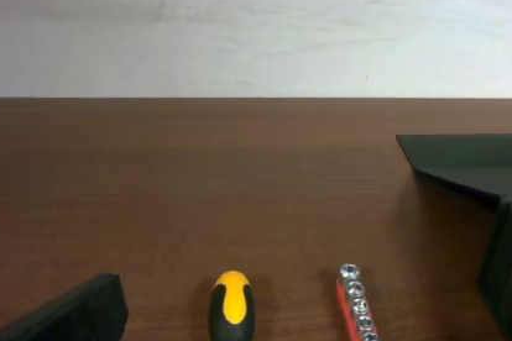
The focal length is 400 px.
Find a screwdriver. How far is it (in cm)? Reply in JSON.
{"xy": [233, 318], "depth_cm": 24.8}
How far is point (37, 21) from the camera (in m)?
0.525
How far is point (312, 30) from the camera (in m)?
0.572
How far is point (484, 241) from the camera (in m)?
0.363
